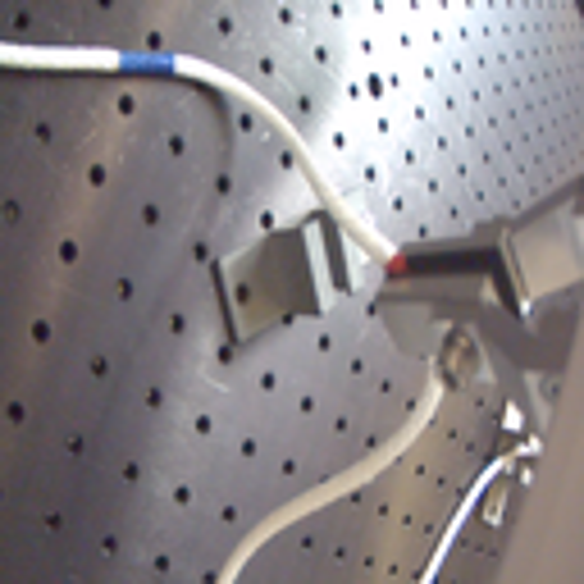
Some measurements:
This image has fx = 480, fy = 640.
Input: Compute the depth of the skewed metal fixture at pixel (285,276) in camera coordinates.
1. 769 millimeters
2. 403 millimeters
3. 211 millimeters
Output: 3.
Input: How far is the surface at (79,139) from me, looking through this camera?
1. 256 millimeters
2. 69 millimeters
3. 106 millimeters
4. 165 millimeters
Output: 4.
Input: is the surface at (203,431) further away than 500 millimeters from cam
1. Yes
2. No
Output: 2.
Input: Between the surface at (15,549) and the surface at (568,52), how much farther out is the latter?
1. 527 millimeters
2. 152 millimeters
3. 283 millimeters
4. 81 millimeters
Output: 3.
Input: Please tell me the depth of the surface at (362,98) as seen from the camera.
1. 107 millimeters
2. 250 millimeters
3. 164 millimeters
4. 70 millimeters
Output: 2.
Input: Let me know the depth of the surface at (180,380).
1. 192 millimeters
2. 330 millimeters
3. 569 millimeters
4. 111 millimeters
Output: 1.
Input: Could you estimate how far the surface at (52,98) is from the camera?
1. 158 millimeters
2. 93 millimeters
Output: 1.
